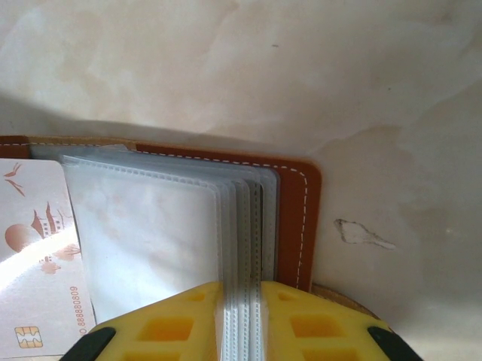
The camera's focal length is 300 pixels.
Operator: Tell me how to nudge the arm so it's aiming right at the printed card at column 34, row 256.
Robot: Go 7.5 cm to the left and 0.3 cm up.
Operator: Forward gap along the tool axis between gripper tips and the printed card at column 34, row 256?
Robot: I'd say 1.5 cm.
